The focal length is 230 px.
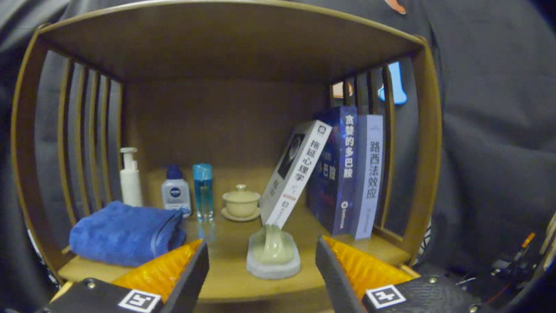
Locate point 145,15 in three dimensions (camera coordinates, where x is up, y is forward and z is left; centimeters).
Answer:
(19.5, 18.2, 15.4)

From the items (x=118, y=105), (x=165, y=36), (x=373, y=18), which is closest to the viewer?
(x=165, y=36)

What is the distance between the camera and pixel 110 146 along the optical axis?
391 mm

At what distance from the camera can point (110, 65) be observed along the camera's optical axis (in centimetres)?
30.6

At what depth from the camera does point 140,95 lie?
460 mm

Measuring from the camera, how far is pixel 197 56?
0.349 m

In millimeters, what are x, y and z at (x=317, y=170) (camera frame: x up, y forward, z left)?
(-35, 482, -87)

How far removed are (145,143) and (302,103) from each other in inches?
16.36

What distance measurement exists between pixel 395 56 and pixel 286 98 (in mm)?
302

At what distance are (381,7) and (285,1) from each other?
857mm

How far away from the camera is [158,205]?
50.0 centimetres

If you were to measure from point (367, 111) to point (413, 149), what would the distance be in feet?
1.775

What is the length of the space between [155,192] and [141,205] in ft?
0.287

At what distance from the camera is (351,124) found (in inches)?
14.70

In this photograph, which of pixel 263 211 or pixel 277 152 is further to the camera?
pixel 277 152

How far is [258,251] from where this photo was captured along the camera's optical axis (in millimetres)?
282

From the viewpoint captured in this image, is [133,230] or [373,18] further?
[373,18]

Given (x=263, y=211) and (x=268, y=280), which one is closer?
(x=268, y=280)

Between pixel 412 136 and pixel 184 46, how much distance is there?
2.831ft

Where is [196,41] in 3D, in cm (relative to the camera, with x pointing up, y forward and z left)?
(20.1, 28.5, 12.0)

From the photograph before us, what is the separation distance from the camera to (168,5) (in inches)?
6.82

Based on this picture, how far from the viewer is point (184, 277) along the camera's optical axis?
8.9cm

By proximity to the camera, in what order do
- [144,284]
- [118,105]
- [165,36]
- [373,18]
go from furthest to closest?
[373,18] → [118,105] → [165,36] → [144,284]
